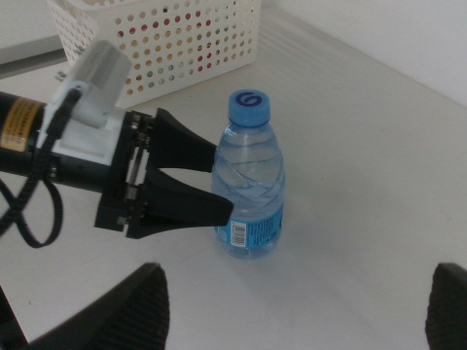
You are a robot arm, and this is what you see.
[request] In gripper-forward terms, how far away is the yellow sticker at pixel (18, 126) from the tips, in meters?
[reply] ~0.168 m
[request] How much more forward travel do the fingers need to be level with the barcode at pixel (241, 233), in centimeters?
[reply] ~24.2 cm
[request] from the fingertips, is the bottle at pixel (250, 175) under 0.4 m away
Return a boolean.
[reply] true
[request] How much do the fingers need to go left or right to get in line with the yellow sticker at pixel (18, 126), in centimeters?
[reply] 16.9 cm to the left
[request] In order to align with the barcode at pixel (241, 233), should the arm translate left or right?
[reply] left
